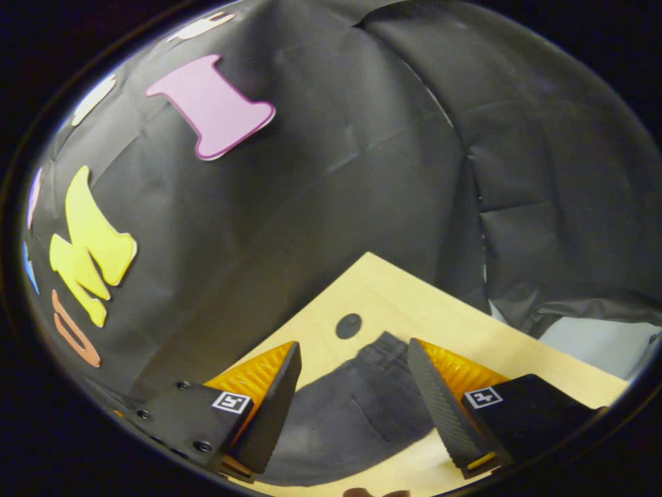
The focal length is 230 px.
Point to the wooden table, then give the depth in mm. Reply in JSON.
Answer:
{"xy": [439, 314], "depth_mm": 263}

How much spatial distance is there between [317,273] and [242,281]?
172 millimetres

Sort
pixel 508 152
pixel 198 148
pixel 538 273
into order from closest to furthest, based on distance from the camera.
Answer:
1. pixel 198 148
2. pixel 508 152
3. pixel 538 273

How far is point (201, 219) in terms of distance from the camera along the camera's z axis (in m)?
0.36

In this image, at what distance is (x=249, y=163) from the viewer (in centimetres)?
37.7

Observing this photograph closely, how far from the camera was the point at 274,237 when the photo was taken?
0.44 m

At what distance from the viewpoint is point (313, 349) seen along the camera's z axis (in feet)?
1.20

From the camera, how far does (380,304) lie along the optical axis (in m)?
0.36

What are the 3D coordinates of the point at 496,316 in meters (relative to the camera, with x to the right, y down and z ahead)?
(0.710, 0.332, 0.718)

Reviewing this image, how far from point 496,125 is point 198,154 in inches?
26.97

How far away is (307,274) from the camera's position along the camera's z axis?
49.6 cm

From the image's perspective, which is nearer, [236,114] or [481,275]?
[236,114]

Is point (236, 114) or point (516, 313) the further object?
point (516, 313)

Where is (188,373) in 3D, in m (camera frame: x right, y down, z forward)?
(-0.407, 0.382, 0.422)

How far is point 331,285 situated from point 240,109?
1.555ft

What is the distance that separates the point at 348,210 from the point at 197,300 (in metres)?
0.40

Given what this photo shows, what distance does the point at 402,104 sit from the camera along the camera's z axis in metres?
0.40

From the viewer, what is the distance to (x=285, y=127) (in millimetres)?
385

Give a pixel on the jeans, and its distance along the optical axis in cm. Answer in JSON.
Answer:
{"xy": [349, 411], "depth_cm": 21.5}
